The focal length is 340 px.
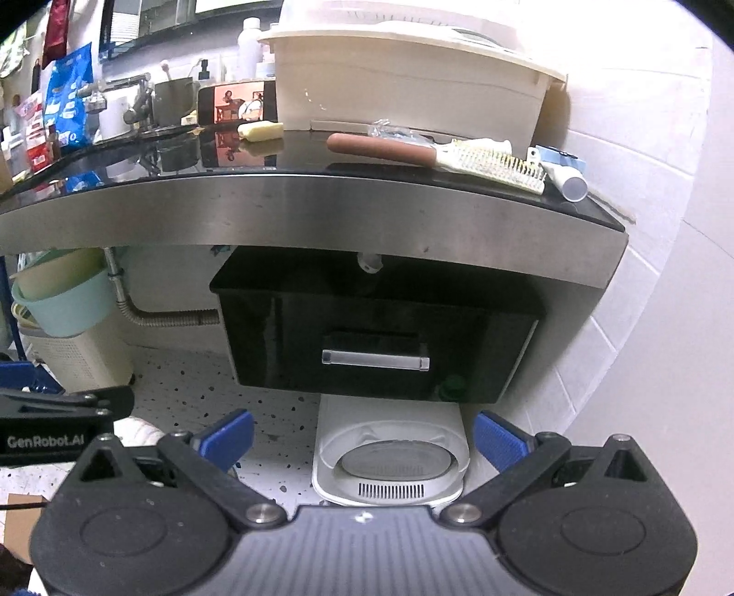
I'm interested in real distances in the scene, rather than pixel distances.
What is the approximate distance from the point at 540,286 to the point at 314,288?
1.130ft

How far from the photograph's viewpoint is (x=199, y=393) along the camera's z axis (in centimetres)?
101.5

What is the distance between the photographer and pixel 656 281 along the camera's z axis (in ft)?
0.776

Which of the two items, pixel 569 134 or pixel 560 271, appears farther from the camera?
pixel 569 134

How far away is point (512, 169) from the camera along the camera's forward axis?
0.942 feet

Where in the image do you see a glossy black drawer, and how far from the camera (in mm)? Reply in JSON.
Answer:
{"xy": [376, 339], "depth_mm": 468}

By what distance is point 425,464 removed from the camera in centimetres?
67.8

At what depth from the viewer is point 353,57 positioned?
37.7cm

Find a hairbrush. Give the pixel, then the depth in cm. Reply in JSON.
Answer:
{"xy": [441, 158], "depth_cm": 29.7}

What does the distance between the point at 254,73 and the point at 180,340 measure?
3.192 ft

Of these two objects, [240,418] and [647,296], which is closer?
[240,418]

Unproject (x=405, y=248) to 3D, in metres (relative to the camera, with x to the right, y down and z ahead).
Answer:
(0.038, -0.080, 0.314)

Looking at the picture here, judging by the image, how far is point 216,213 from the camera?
0.971ft

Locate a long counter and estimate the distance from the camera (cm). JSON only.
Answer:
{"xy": [321, 216], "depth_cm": 29.6}

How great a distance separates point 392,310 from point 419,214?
0.175m

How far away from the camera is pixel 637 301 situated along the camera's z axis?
0.872 ft

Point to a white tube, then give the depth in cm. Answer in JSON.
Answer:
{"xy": [567, 179], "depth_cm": 28.5}

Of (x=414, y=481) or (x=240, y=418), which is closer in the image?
(x=240, y=418)

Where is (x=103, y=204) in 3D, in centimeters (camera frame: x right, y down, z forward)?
(-29.9, -14.6, 28.3)

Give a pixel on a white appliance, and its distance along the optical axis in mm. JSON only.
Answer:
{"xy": [390, 463], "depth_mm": 691}

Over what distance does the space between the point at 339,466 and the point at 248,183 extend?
1.910 ft

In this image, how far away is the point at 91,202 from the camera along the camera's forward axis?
10.96 inches
